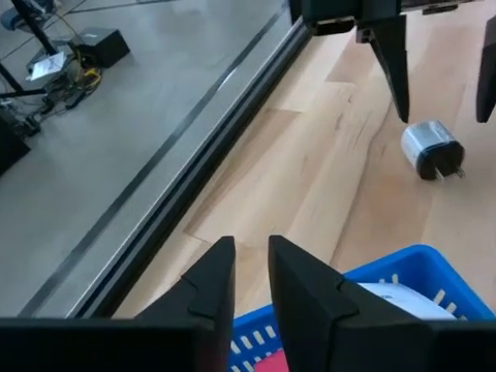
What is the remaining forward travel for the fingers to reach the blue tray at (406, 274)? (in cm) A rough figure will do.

approx. 4 centimetres

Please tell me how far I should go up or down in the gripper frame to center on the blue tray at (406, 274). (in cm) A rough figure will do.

down by 4 centimetres

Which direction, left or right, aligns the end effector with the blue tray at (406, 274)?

right

